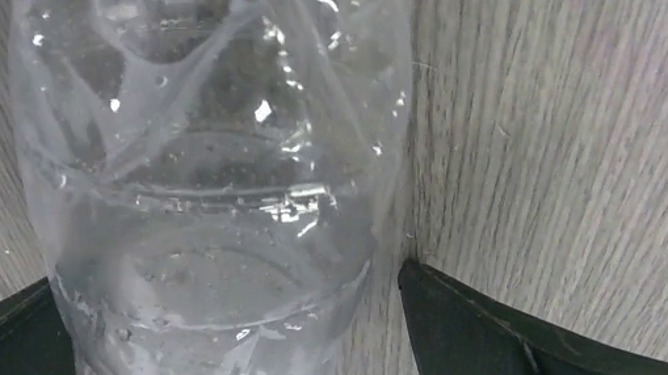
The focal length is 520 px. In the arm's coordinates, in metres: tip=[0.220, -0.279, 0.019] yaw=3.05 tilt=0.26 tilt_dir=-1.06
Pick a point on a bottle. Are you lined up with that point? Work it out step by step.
Bottle: at (210, 59)
Where the gripper would land: (257, 257)
Error right in the image ≈ -0.006 m
Error up in the image ≈ 0.068 m
Image right, in the arm's axes = (cos(yaw), sin(yaw)) = (cos(3.05), sin(3.05)) = (-0.996, 0.091)
Image up, in the arm's axes = (-sin(yaw), cos(yaw)) = (-0.091, -0.996)
Move = error right * image right + error up * image up = -0.006 * (-0.996, 0.091) + 0.068 * (-0.091, -0.996) = (0.000, -0.068) m
New position = tip + move = (0.220, -0.279) + (0.000, -0.068) = (0.220, -0.347) m
Length of the move = sqrt(0.000^2 + (-0.068)^2) = 0.068 m
Lined up (within 0.02 m)? 0.068 >= 0.02, so no
